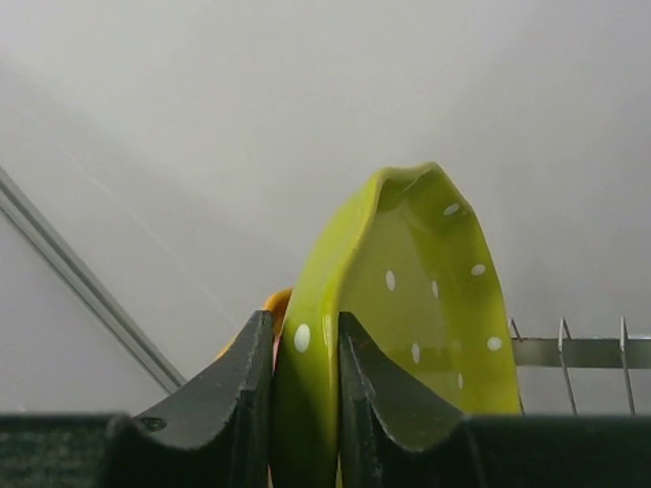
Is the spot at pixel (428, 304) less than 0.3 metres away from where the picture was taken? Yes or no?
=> Yes.
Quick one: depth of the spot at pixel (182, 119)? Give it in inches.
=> 19.6 inches.
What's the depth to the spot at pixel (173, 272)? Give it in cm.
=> 68.6 centimetres.
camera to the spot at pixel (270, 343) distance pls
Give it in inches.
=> 4.7 inches.
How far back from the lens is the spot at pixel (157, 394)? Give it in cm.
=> 88.6 centimetres.
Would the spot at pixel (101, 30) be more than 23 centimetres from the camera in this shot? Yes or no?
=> Yes.
